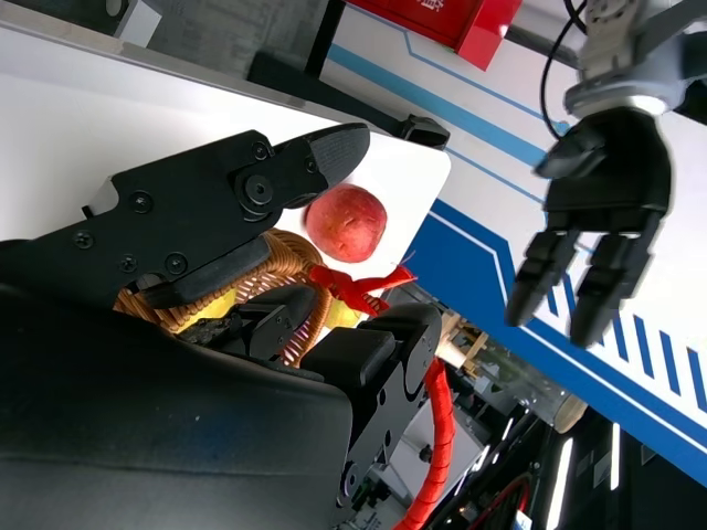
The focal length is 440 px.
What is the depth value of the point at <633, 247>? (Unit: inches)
11.5
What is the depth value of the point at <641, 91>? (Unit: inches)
11.5
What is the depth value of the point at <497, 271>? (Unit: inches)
51.7
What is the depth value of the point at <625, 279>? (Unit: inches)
11.6
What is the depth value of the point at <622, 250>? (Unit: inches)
11.6
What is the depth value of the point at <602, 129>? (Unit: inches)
12.2
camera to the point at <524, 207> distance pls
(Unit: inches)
48.5
